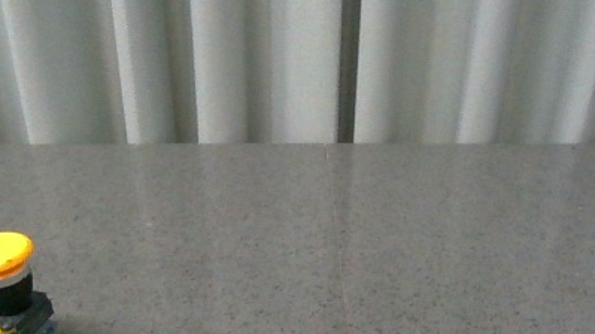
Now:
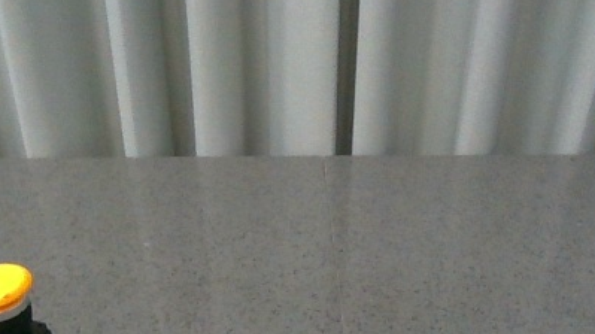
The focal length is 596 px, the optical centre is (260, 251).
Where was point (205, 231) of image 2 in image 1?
[207, 213]
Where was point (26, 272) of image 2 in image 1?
[28, 239]
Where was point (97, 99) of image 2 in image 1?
[100, 87]
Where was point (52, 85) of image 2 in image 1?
[56, 72]
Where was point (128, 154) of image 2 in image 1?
[131, 141]
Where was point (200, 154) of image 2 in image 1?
[203, 141]
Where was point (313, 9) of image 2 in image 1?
out of view
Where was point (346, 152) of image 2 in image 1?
[348, 140]
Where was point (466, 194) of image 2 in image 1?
[467, 180]
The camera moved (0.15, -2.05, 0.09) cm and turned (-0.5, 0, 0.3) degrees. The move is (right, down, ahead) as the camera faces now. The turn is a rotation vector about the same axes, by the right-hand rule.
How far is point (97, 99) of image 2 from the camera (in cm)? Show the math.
In image 1: (100, 87)
Lens distortion: small
Corrected for the turn = (100, 87) rotated by (0.5, 0, -0.3) degrees = (99, 82)
Disparity in y = 82 - 99 = -17 px
Pixels from centre = 82 - 251 = -169 px
Depth = (focal length * move down - pixels from centre * move ahead) / disparity = (596 * (-2.05) - (-169) * 0.09) / (-17) = (-1221.8 - (-15.21)) / (-17) = -1206.59 / (-17) = 71.0 cm
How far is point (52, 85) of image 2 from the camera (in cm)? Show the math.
In image 1: (56, 72)
Lens distortion: small
Corrected for the turn = (56, 72) rotated by (0.5, 0, -0.3) degrees = (55, 67)
Disparity in y = 67 - 85 = -18 px
Pixels from centre = 67 - 251 = -184 px
Depth = (focal length * move down - pixels from centre * move ahead) / disparity = (596 * (-2.05) - (-184) * 0.09) / (-18) = (-1221.8 - (-16.56)) / (-18) = -1205.24 / (-18) = 67.0 cm
